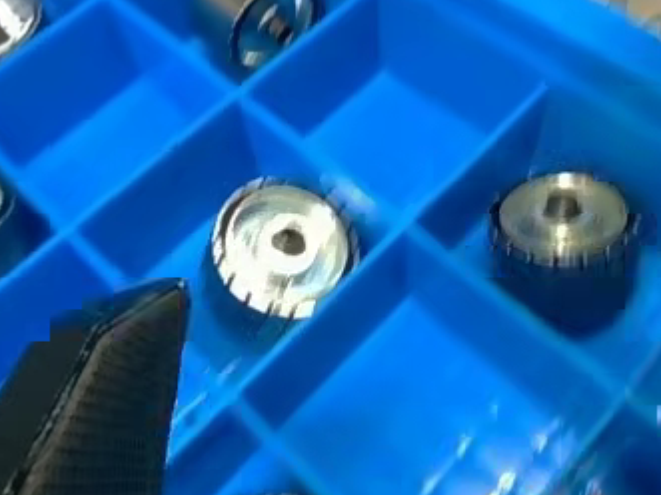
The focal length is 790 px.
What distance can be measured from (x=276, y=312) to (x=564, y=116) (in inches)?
3.15

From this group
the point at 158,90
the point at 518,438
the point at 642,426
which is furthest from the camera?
the point at 158,90

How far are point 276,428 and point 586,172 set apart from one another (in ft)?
0.303

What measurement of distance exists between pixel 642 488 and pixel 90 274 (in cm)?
12.9

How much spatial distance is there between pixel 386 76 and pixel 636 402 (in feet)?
0.379

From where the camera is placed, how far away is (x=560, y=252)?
168 mm

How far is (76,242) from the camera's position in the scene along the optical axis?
0.586 ft

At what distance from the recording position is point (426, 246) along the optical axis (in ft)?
0.557

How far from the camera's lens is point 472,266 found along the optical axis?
0.628 ft

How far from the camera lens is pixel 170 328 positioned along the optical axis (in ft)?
0.328

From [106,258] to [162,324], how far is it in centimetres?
9.9

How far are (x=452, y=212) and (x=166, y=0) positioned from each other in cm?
10.5

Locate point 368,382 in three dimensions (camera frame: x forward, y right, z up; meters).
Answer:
(0.186, 0.009, -0.032)

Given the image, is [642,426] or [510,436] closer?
[642,426]

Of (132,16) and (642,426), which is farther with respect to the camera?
(132,16)

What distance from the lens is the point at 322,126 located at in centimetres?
21.7

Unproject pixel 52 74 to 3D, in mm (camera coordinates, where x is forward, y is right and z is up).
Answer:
(212, -75, 47)

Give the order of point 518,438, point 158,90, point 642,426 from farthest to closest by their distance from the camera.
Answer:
point 158,90 > point 518,438 > point 642,426

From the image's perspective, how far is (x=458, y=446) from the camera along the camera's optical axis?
17.8 centimetres

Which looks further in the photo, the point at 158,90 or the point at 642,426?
the point at 158,90

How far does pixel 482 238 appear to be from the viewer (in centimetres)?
19.4

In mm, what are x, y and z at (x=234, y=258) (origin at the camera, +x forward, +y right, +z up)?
(183, -22, -3)

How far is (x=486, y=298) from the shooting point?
0.165 metres
